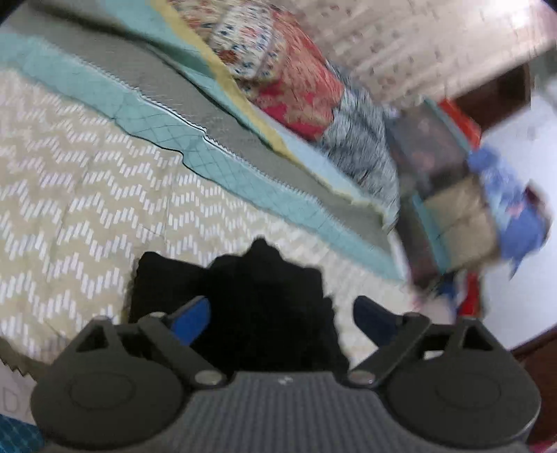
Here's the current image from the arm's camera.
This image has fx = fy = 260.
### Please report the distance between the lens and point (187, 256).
260 mm

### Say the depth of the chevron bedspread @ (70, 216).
166 mm

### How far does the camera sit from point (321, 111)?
610 mm

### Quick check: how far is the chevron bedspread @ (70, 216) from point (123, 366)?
187 mm

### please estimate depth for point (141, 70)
298 mm

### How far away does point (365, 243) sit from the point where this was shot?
673 mm

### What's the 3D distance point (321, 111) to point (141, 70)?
453 mm

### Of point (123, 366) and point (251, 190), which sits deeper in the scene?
point (251, 190)

